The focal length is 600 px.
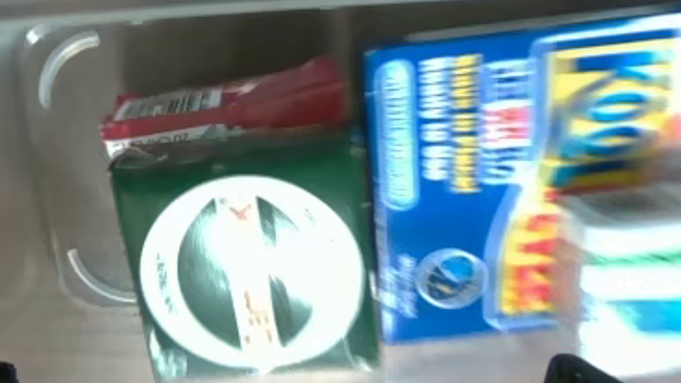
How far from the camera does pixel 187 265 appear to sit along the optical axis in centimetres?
14.3

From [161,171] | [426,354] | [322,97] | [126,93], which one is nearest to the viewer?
[161,171]

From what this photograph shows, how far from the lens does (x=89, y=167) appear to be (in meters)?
0.200

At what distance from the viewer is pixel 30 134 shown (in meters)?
0.193

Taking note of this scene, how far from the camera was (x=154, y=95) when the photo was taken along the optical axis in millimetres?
193

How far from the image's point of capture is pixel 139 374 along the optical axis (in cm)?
23.4

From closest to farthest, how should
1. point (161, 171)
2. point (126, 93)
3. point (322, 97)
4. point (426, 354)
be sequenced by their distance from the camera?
1. point (161, 171)
2. point (322, 97)
3. point (126, 93)
4. point (426, 354)

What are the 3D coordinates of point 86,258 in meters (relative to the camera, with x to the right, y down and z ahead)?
(-0.094, 0.025, 0.212)

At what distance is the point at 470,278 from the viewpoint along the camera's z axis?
19.5cm

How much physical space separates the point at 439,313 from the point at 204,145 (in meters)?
0.097

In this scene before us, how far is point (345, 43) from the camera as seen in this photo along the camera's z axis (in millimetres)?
195

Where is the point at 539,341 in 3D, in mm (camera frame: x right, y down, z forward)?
(76, 58, 247)

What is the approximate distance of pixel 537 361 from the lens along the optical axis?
9.86 inches

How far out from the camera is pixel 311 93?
0.162 metres

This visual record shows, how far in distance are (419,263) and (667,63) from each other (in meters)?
0.087

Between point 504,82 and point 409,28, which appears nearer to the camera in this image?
point 504,82

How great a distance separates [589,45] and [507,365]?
0.445ft

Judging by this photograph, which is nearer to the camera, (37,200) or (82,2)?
(82,2)

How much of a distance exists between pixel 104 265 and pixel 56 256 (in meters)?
0.018

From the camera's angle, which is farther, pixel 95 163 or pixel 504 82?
pixel 95 163

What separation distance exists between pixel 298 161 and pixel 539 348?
15.6 cm

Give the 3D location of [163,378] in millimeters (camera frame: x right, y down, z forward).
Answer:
(-47, 50, 157)

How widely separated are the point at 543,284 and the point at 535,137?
50 millimetres
